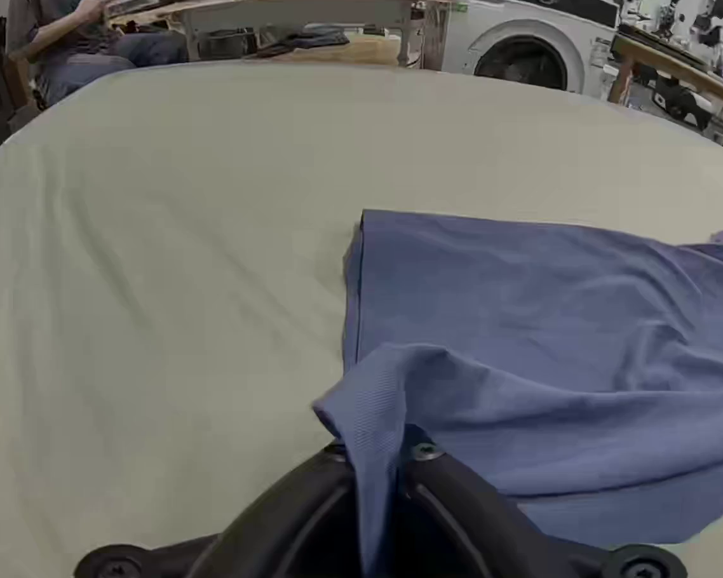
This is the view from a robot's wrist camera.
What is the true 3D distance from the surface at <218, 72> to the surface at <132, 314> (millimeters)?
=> 708 mm
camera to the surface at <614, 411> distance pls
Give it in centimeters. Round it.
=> 18 cm
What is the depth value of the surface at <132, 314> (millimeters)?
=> 259 mm
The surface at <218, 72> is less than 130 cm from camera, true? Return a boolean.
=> True
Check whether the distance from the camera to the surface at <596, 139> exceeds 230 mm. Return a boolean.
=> True
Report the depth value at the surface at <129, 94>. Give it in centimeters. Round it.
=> 63 cm
